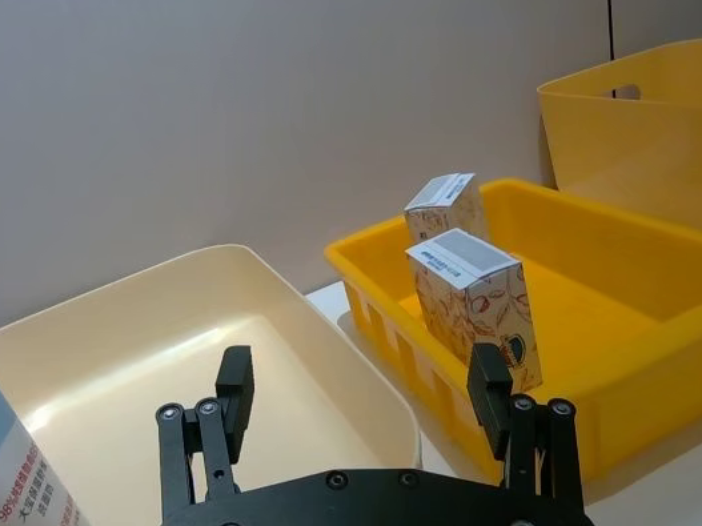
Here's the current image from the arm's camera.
<question>From the camera's point of view, is the point at [453, 139] or the cream bin at pixel [119, 366] farther away?</question>
<answer>point at [453, 139]</answer>
<question>From the camera's point of view, is the point at [477, 77] or the point at [339, 361] farther away?</question>
<answer>point at [477, 77]</answer>
<question>What depth does the camera see the point at [390, 131] at in centimetres? Leave out the unit.</question>
<answer>49.6</answer>
<question>Looking at this photo, what's the depth of the point at [505, 212] in centimetres? Leave out the unit.</question>
<answer>45.4</answer>
<question>Tell me how far into the scene the point at [261, 65] sits, measured from the camera. (in centimetres) Leave out the unit.</question>
<answer>43.3</answer>
